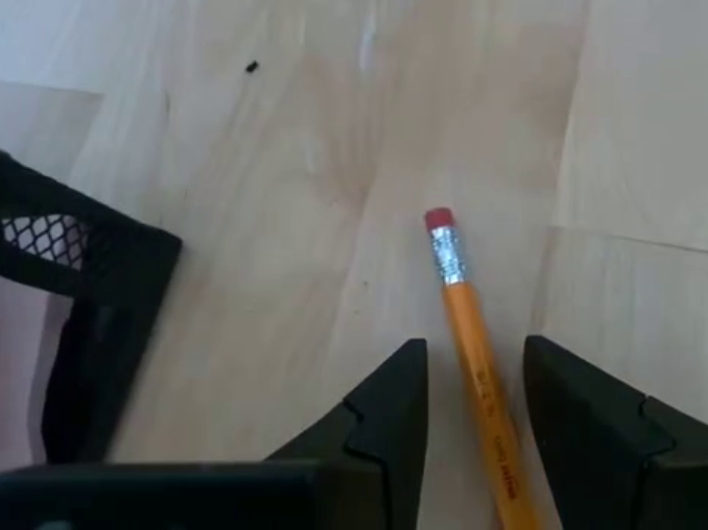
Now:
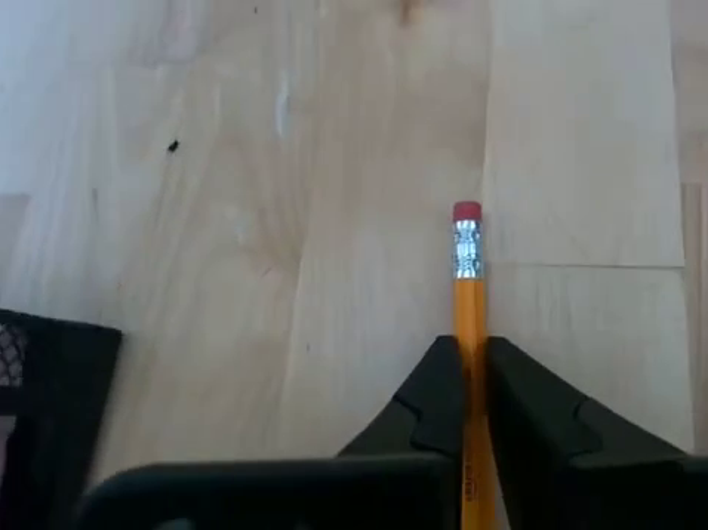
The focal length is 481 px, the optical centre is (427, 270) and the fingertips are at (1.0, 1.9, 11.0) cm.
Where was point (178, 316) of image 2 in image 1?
[240, 232]
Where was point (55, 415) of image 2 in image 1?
[112, 307]
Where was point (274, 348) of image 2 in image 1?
[331, 279]
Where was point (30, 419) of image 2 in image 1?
[90, 304]
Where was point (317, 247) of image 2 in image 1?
[386, 187]
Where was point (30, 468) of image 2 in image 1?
[83, 353]
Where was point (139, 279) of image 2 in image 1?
[205, 190]
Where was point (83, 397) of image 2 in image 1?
[139, 295]
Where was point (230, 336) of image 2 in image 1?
[288, 261]
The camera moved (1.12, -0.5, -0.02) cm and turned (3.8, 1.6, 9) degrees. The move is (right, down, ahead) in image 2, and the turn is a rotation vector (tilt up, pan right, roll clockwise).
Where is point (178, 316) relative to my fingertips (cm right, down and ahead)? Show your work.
Match in image 1: (240, 232)
Lens distortion: small
Corrected for the turn = (240, 232) rotated by (-3.8, -1.6, -9) degrees = (223, 295)
Disparity in x = 223 − 178 = 45 px
Pixels from centre = 223 − 427 = -204 px
Depth = (focal length × move right − pixels from centre × move ahead) ÷ disparity = (481 × 1.12 − (-204) × (-0.02)) ÷ 45 = (538.72 − 4.08) ÷ 45 = 534.64 ÷ 45 = 11.9 cm
Right of the camera = (x − centre x) × depth ÷ focal length = (178 − 427) × 11.9 ÷ 481 = -6.2 cm
Down from the camera = (y − centre y) × depth ÷ focal length = (316 − 270) × 11.9 ÷ 481 = 1.1 cm
From the fingertips = (right, down, depth) − fingertips = (-6.2, 1.1, 11.9) − (1.0, 1.9, 11.0) = (-7.2, -0.8, 0.9) cm
Between the fingers? no
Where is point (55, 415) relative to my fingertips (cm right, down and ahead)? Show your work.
Match in image 1: (112, 307)
Lens distortion: small
Corrected for the turn = (112, 307) rotated by (-3.8, -1.6, -9) degrees = (101, 392)
Disparity in x = 101 − 55 = 46 px
Pixels from centre = 101 − 427 = -326 px
Depth = (focal length × move right − pixels from centre × move ahead) ÷ disparity = (481 × 1.12 − (-326) × (-0.02)) ÷ 46 = (538.72 − 6.52) ÷ 46 = 532.2 ÷ 46 = 11.6 cm
Right of the camera = (x − centre x) × depth ÷ focal length = (55 − 427) × 11.6 ÷ 481 = -9.0 cm
Down from the camera = (y − centre y) × depth ÷ focal length = (415 − 270) × 11.6 ÷ 481 = 3.5 cm
From the fingertips = (right, down, depth) − fingertips = (-9.0, 3.5, 11.6) − (1.0, 1.9, 11.0) = (-10.0, 1.6, 0.6) cm
Between the fingers? no
